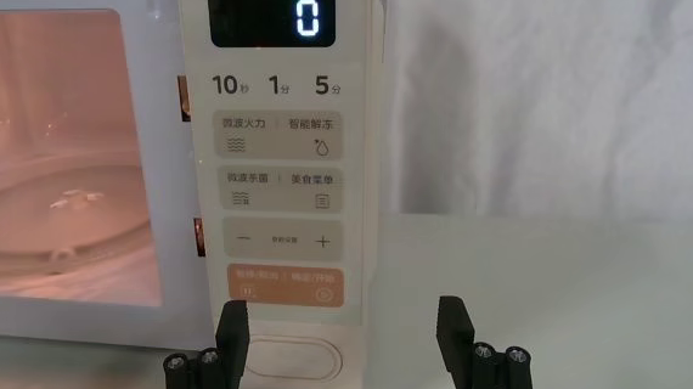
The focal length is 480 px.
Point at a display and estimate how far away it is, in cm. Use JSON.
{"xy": [254, 16], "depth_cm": 19.8}
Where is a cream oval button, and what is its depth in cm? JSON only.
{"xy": [276, 356], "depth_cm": 25.8}
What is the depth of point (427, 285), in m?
0.39
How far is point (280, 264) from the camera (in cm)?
23.7
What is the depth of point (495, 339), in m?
0.33
